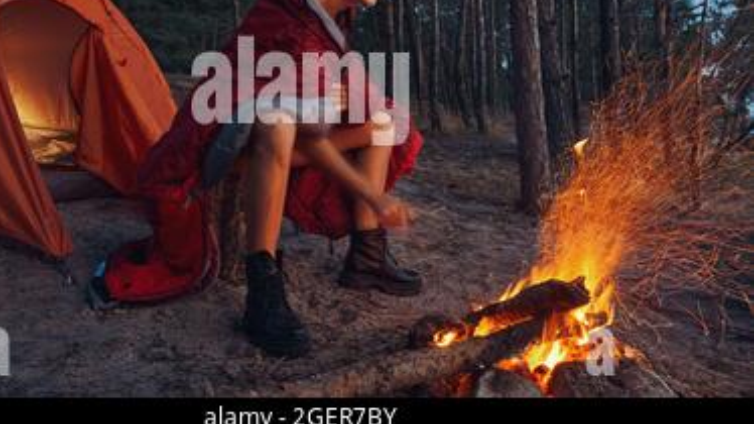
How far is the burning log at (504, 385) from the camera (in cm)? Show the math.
Opposite edges: (472, 393), (543, 393)
Physical size ≈ 22.6 cm
Size in the image = 543 - 472 = 71 px
Focal length ≈ 650 px
Depth = focal length × physical size / size in the image = 650 × 22.6 / 71 = 206.9 cm
